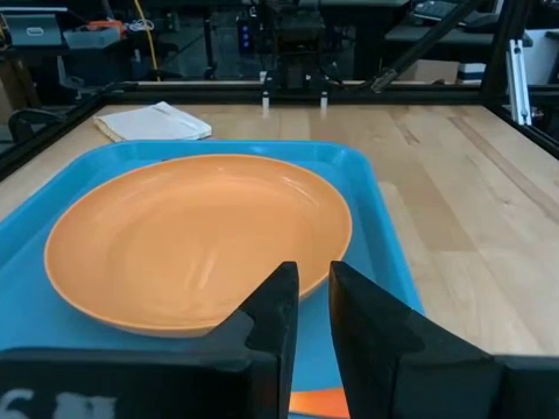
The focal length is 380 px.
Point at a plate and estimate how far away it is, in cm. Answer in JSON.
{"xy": [165, 244], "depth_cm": 34.7}
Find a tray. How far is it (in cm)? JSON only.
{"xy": [8, 312], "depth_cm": 28.1}
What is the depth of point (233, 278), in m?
0.309
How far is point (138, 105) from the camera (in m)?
0.735
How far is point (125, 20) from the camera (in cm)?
229.3
